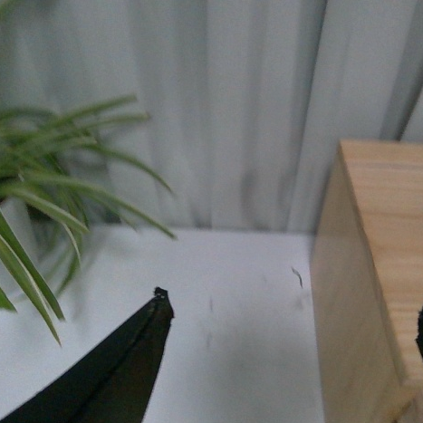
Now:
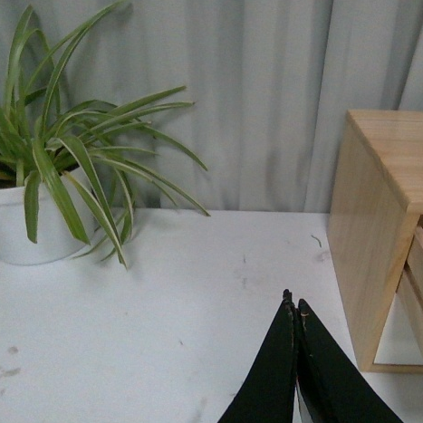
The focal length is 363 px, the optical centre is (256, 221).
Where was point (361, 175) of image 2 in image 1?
[350, 252]
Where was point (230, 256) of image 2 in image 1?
[195, 300]
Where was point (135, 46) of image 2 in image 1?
[67, 42]
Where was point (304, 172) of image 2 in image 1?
[287, 194]
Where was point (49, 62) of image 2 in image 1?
out of view
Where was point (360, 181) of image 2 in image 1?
[348, 258]
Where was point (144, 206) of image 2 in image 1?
[102, 221]
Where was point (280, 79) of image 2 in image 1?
[257, 91]
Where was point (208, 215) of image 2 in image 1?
[175, 238]
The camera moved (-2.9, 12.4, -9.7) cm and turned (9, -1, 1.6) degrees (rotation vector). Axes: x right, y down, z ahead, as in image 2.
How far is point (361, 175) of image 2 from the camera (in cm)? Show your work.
In image 1: (350, 252)
Lens distortion: small
With the camera's turn undone = (350, 252) rotated by (-9, 1, -1.6) degrees = (361, 308)
Disparity in y = 308 - 175 = 133 px
Pixels from centre = 308 - 221 = 87 px
Depth = (focal length * move down - pixels from centre * move ahead) / disparity = (363 * 12.4 - 87 * (-9.7)) / 133 = (4501.2 - (-843.9)) / 133 = 5345.1 / 133 = 40.2 cm
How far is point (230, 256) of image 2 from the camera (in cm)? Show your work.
In image 1: (195, 300)
Lens distortion: small
With the camera's turn undone = (195, 300) rotated by (-9, 1, -1.6) degrees = (202, 364)
Disparity in y = 364 - 256 = 108 px
Pixels from centre = 364 - 221 = 143 px
Depth = (focal length * move down - pixels from centre * move ahead) / disparity = (363 * 12.4 - 143 * (-9.7)) / 108 = (4501.2 - (-1387.1)) / 108 = 5888.3 / 108 = 54.5 cm
